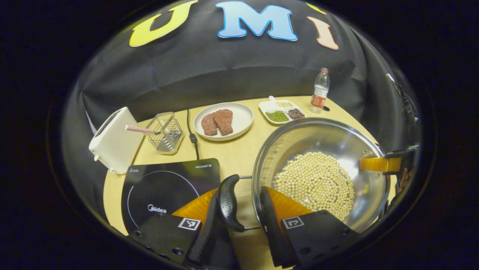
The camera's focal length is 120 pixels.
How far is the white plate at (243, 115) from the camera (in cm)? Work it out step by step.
Actual span ≈ 21.5 cm
Opposite edges: (193, 126), (253, 117)
Apparent span = √((253 - 193)² + (126 - 117)²) = 61 px
Distance from the camera = focal length × actual span / apparent span = 120 × 21.5 / 61 = 42.3 cm
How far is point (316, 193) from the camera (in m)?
0.167
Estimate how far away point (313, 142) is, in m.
0.224
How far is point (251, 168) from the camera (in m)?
0.280
